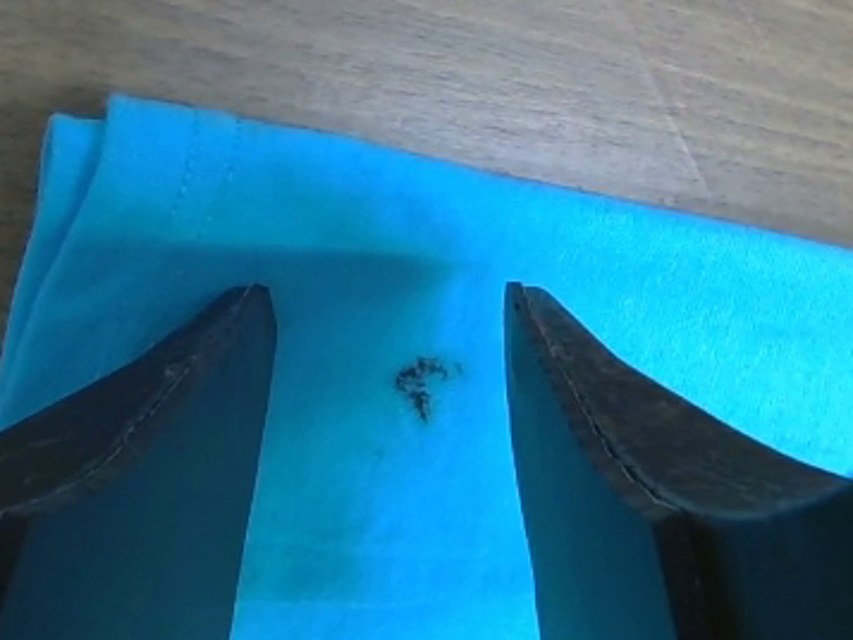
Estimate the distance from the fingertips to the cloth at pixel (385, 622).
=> 0.064 metres, roughly.
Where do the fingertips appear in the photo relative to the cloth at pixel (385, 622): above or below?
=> The fingertips appear above the cloth at pixel (385, 622) in the photo.
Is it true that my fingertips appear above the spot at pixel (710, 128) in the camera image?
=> No.
